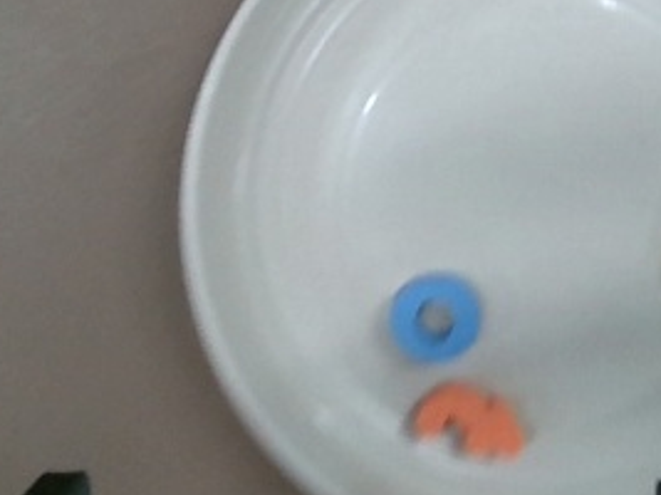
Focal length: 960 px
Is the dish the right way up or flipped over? It is the right way up, with its inside facing the camera.
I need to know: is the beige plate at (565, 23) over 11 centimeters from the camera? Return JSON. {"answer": true}
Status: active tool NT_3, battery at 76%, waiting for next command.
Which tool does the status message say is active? The active tool is NT_3.
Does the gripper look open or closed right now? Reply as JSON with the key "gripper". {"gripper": "open"}
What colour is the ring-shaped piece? Bright blue
